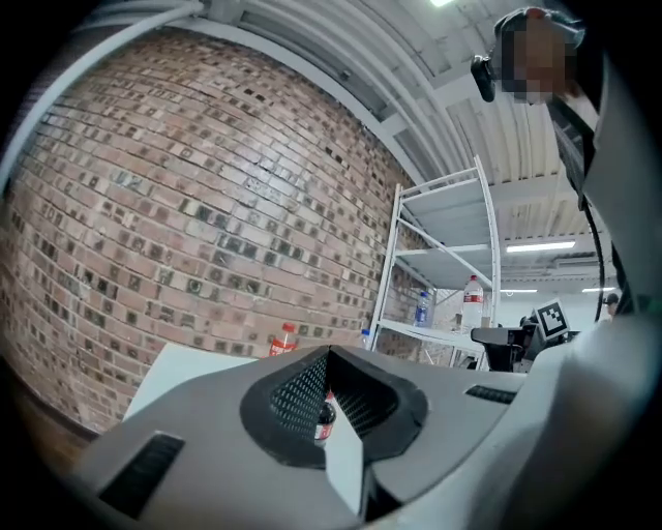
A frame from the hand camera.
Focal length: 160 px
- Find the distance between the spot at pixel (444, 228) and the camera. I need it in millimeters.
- 1178 mm.
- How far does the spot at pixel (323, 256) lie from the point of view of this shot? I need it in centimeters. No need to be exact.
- Depth: 73 cm.
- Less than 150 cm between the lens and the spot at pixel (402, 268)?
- Yes
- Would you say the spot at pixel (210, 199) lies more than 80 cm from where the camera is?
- No
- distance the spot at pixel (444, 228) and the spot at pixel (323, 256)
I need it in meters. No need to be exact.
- 1.15 m
